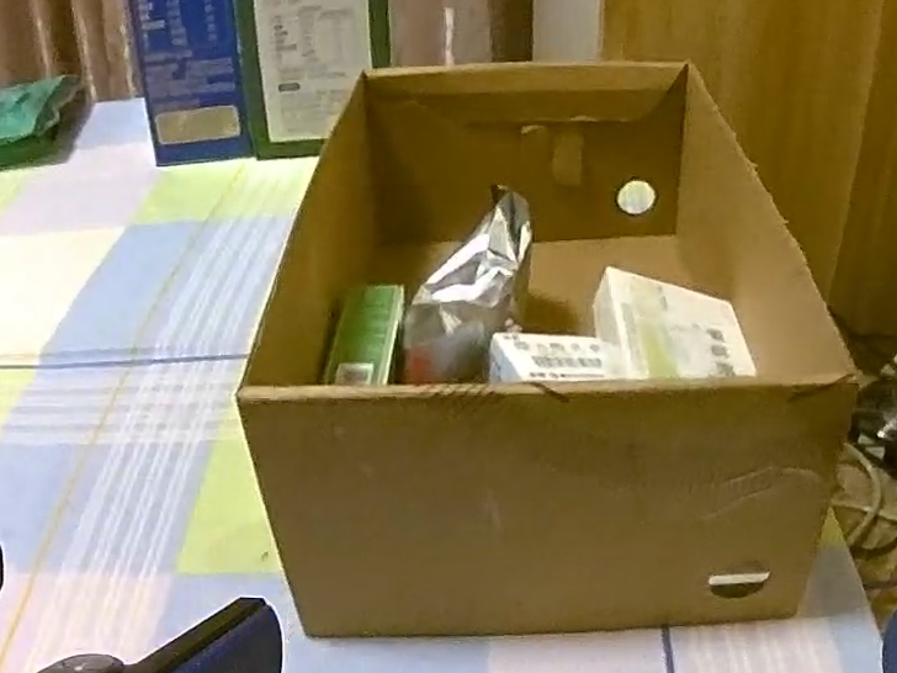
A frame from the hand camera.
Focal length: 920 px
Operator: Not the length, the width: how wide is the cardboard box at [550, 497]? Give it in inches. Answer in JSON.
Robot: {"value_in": 8.4}
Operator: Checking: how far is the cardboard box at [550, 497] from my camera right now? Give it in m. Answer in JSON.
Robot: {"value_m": 0.319}
